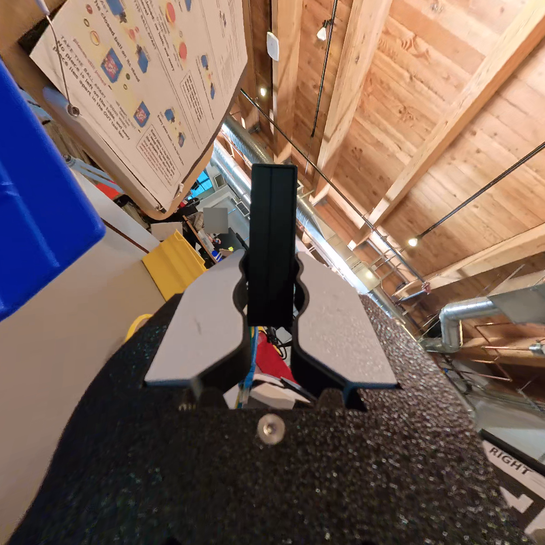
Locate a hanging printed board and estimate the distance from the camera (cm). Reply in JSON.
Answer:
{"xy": [141, 88], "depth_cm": 31.4}

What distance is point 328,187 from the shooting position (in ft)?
14.848

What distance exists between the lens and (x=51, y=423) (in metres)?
0.141

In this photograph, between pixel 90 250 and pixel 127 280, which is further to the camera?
pixel 127 280

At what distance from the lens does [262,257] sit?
4.58 inches

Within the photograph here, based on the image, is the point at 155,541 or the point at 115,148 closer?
the point at 155,541

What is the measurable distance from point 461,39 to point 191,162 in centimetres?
274.0

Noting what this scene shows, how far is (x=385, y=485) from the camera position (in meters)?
0.041

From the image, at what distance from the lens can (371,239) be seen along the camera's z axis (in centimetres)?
438.8

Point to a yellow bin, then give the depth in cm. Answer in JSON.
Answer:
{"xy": [174, 262], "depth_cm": 50.4}

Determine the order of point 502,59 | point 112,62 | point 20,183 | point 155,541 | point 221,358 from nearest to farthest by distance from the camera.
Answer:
point 155,541 → point 221,358 → point 20,183 → point 112,62 → point 502,59

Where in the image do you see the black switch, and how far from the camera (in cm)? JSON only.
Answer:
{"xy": [272, 236], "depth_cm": 11.6}

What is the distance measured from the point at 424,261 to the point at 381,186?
53.77 inches

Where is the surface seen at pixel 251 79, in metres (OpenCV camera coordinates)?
(-0.414, -3.722, 4.413)

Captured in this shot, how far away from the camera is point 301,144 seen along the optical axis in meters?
4.503

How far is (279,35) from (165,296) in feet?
12.933

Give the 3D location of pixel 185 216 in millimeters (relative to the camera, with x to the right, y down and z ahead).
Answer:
(-1344, -871, 3533)

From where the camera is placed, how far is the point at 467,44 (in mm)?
1842

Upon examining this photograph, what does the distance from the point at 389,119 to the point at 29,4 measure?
3.391 m

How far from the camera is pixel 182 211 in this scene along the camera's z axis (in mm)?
3704
